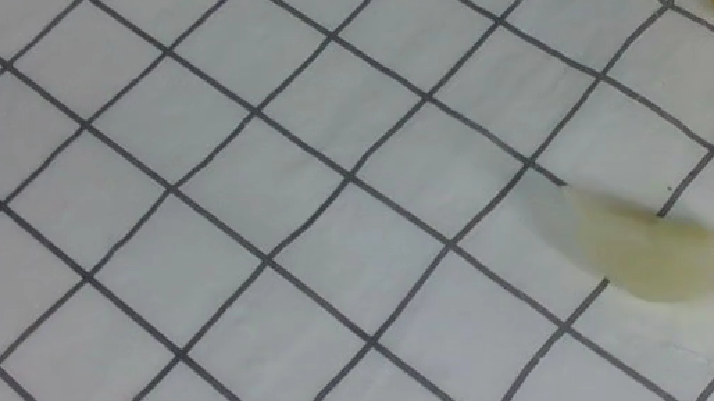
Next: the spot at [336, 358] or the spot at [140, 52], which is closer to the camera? the spot at [336, 358]
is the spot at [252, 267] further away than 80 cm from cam no
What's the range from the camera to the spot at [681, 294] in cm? around 37.1 cm
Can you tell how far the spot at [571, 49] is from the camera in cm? around 43.6 cm
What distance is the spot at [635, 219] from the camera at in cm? around 39.2 cm
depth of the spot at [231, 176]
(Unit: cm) around 45.0 cm
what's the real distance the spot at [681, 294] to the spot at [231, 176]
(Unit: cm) around 16.5 cm
